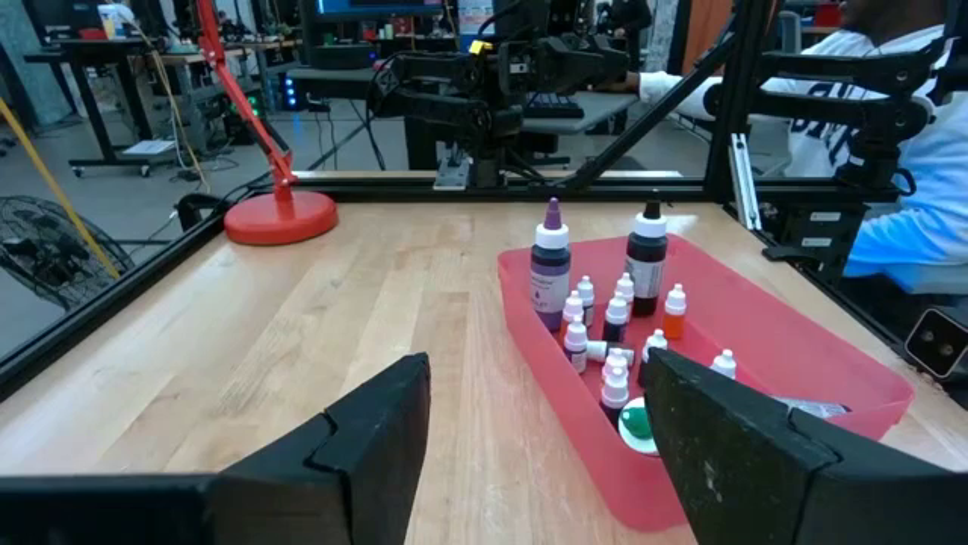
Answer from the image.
Weighing the taller purple-tipped bottle near [552, 265] against the black bottle near [648, 258], the one closer to the hand is the taller purple-tipped bottle.
